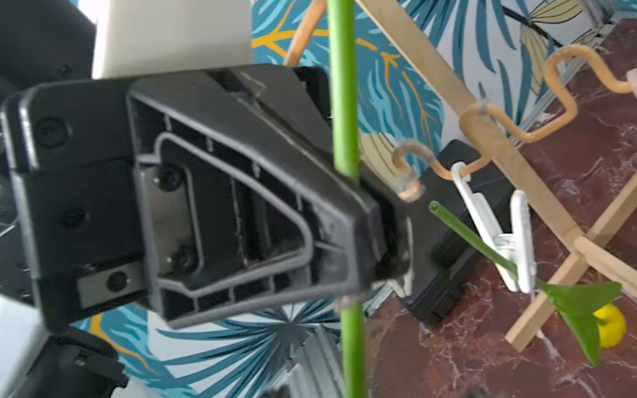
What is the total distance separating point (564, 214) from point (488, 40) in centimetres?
37.2

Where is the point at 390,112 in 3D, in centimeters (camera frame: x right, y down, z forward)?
(12.1, -13.4, 76.1)

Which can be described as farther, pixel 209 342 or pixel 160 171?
pixel 209 342

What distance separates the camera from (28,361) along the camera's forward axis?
368mm

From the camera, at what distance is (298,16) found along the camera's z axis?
2.189 ft

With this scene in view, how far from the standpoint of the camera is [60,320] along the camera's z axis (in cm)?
14.3

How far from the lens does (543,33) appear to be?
2.580 feet

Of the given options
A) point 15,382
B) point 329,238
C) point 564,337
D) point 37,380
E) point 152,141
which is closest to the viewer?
point 329,238

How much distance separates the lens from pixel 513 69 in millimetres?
797

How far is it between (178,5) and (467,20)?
0.70 m

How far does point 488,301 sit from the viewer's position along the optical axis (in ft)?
2.09

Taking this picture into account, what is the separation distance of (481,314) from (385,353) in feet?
0.54

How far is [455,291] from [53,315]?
1.941 ft

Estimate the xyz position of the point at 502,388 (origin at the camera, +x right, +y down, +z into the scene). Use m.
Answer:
(0.217, 0.204, 0.562)

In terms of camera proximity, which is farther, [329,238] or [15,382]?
[15,382]

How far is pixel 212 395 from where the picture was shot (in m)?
0.87

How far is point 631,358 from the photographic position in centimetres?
47.2

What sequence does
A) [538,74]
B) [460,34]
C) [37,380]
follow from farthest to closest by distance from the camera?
1. [538,74]
2. [460,34]
3. [37,380]

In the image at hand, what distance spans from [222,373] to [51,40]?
2.459 ft

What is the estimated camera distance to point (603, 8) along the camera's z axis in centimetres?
76.7

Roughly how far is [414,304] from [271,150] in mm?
591

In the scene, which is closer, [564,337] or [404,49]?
[404,49]

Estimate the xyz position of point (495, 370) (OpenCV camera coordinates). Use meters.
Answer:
(0.217, 0.190, 0.578)
